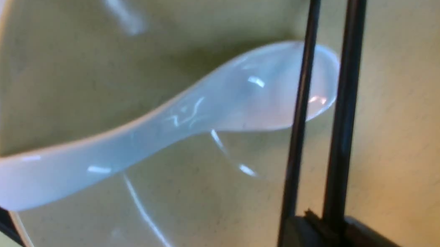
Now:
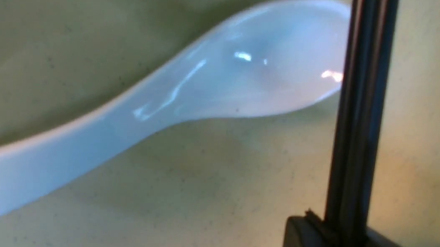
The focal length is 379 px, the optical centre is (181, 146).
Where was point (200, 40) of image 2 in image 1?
[207, 79]
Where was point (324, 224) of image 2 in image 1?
on the gripper
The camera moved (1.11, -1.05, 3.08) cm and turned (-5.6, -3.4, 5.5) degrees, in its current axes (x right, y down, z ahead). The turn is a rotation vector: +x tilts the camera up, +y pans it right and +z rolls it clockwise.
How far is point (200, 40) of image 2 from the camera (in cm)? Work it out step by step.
Match in image 1: (207, 79)
Lens distortion: small
Without the rotation = (207, 79) rotated by (5.6, 3.4, -5.5) degrees = (222, 36)
Disparity in x = 222 - 200 = 22 px
Pixels from centre = 222 - 181 = 41 px
Depth = (focal length * move right - pixels from centre * move ahead) / disparity = (379 * 1.11 - 41 * 3.08) / 22 = (420.69 - 126.28) / 22 = 294.41 / 22 = 13.4 cm
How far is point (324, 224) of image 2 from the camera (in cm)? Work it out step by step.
Match in image 1: it moves with the camera, so can't triangulate
Estimated depth ≈ 10.2 cm
